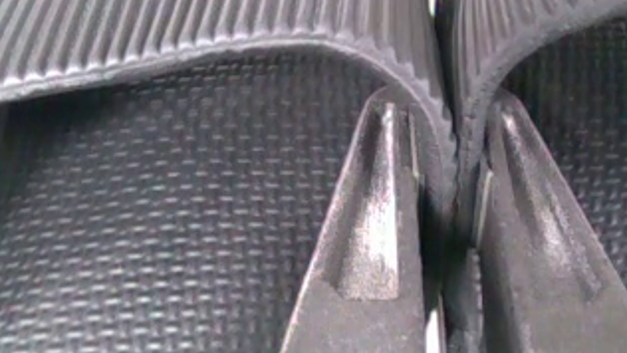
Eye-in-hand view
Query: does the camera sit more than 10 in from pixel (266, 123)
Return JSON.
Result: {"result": false}
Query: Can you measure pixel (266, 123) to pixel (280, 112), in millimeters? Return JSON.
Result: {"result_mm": 4}
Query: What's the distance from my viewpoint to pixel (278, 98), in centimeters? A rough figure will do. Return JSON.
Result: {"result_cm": 13}
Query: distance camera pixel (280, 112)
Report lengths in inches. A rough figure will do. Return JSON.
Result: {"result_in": 5}
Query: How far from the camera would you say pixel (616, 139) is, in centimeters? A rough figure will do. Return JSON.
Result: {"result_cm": 12}
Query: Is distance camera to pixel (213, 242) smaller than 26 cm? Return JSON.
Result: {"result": true}
